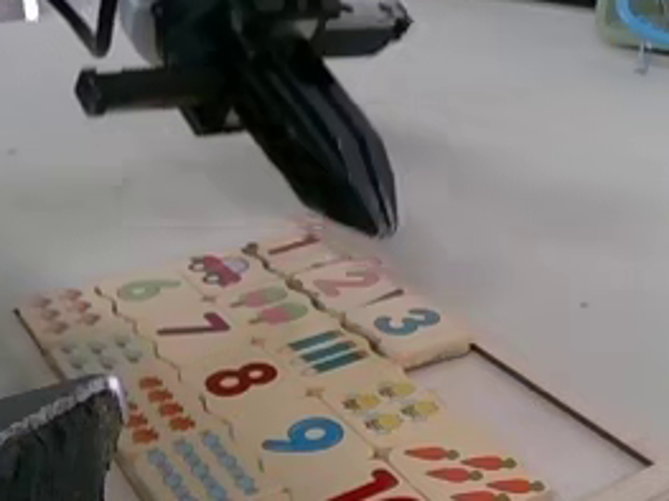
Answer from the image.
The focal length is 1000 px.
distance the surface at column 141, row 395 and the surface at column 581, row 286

15.3 centimeters

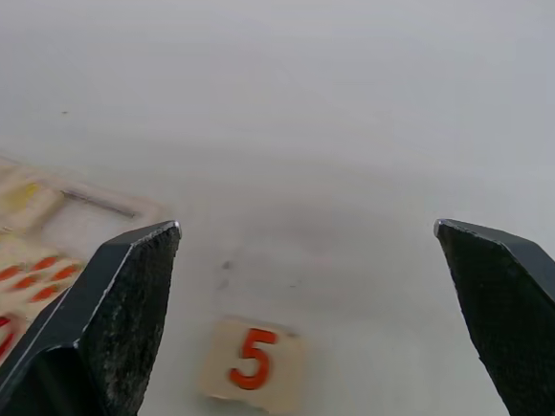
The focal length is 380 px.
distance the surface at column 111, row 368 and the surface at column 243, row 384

7.5 centimeters

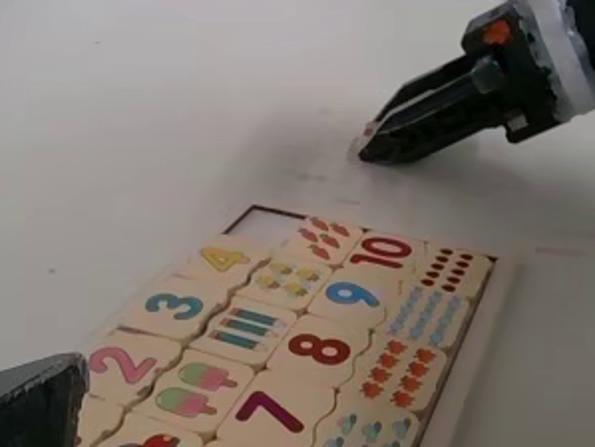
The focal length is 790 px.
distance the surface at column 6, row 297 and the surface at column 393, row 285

14.8 centimeters

